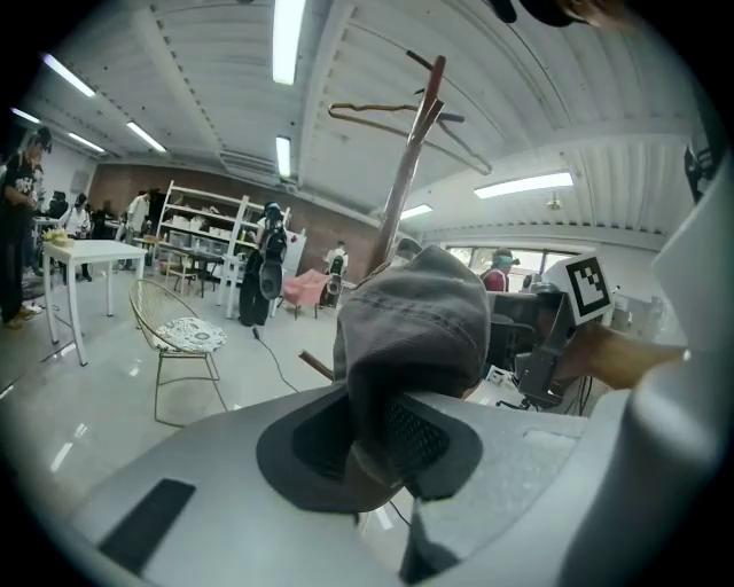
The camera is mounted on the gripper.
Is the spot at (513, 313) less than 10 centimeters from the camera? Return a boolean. False
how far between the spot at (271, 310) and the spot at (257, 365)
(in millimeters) Roughly 1385 millimeters
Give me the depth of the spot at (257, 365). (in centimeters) Roughly 138 centimeters
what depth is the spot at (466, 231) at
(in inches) Roughly 148 inches
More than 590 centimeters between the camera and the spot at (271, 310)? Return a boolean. False
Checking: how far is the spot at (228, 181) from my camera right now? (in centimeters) Roughly 318 centimeters
